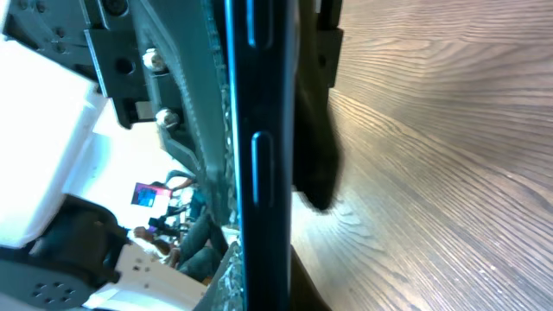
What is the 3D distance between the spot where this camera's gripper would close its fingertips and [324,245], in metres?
0.444

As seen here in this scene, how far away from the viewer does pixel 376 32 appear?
1.800ft

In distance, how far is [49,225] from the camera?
10.72 inches

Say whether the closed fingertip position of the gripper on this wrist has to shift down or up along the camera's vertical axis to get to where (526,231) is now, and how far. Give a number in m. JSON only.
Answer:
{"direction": "down", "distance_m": 0.033}

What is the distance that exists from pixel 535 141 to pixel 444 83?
138 mm

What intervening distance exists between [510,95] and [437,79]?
0.102 metres

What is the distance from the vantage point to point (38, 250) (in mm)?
254

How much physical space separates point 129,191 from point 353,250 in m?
3.315

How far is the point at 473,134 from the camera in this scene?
312mm

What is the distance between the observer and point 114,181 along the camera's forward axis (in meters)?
3.199

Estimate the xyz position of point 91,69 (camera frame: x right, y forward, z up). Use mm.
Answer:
(-115, 175, 53)

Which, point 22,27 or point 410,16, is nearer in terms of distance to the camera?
point 22,27

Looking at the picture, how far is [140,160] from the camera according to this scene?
3251mm

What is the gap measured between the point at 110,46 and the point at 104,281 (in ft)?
0.851

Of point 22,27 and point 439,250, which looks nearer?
point 22,27

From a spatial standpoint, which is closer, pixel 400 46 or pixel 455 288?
pixel 455 288

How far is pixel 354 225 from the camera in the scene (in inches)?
17.74

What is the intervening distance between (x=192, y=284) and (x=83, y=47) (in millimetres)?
306

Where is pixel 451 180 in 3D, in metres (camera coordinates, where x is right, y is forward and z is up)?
(0.205, 0.321, -0.030)

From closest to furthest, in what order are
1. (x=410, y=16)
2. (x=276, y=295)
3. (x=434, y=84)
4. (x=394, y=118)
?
(x=276, y=295)
(x=434, y=84)
(x=394, y=118)
(x=410, y=16)

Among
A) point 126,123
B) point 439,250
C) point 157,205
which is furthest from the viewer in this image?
point 157,205

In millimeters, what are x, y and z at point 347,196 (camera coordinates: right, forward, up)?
(128, 487, -73)

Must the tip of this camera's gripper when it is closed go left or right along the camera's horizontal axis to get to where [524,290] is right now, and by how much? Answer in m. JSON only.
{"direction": "right", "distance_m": 0.212}

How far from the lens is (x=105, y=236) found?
301 mm

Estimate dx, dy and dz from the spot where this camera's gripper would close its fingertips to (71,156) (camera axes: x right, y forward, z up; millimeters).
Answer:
(-153, 115, 33)

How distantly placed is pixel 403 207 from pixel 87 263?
370 mm

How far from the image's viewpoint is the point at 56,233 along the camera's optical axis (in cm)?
27.1
